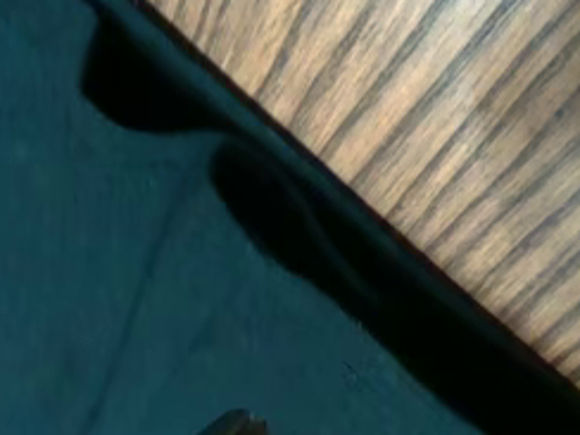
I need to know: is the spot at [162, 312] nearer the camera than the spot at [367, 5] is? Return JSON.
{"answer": false}
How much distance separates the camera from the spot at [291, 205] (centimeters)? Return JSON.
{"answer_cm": 16.4}
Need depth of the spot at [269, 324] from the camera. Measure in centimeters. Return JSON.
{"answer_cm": 18.6}
